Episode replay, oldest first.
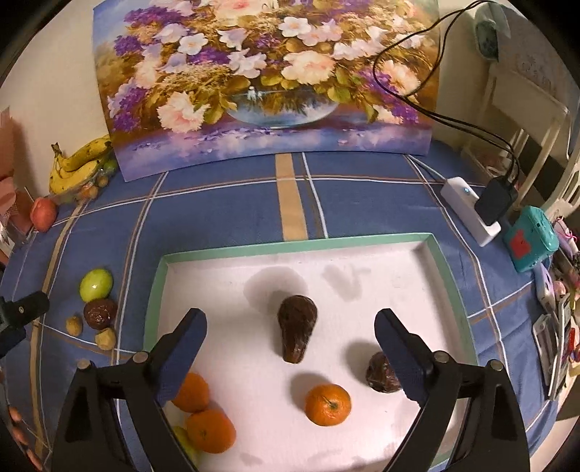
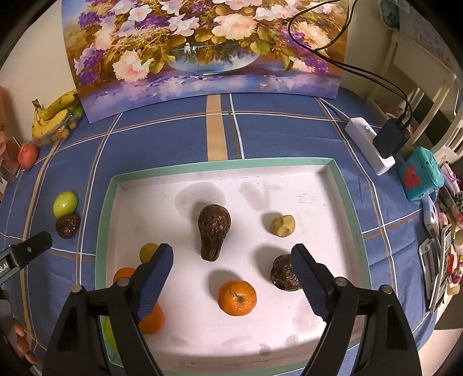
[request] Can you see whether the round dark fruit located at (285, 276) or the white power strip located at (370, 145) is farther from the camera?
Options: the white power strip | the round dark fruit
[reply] the white power strip
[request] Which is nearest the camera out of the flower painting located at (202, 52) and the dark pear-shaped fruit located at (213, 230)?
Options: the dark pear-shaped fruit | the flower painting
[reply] the dark pear-shaped fruit
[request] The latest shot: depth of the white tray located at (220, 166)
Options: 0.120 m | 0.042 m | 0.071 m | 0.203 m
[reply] 0.203 m
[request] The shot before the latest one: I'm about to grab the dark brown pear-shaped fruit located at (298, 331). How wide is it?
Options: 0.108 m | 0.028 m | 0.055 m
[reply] 0.028 m
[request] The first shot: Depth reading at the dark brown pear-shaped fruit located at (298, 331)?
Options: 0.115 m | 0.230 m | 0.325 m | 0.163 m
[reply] 0.163 m
